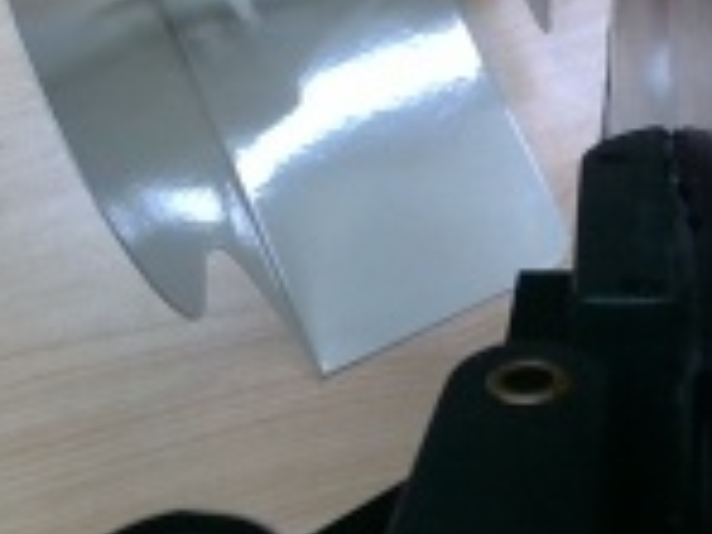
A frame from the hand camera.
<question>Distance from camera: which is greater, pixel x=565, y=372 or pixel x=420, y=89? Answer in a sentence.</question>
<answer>Of pixel x=565, y=372 and pixel x=420, y=89, the one sitting further away is pixel x=420, y=89.</answer>
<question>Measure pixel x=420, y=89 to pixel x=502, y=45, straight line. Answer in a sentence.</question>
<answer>A string stretched from pixel x=420, y=89 to pixel x=502, y=45 would measure 3.0 cm.</answer>
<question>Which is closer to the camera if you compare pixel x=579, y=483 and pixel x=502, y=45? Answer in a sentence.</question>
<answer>Out of pixel x=579, y=483 and pixel x=502, y=45, closest to the camera is pixel x=579, y=483.</answer>
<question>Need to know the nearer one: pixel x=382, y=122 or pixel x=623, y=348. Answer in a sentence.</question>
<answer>Of pixel x=382, y=122 and pixel x=623, y=348, the camera is closer to pixel x=623, y=348.</answer>
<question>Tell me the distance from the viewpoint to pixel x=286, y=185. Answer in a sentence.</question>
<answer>The distance from the camera to pixel x=286, y=185 is 32.7 cm.</answer>
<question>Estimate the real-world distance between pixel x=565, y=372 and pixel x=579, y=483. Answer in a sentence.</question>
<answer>distance from pixel x=565, y=372 to pixel x=579, y=483 is roughly 1.3 cm</answer>
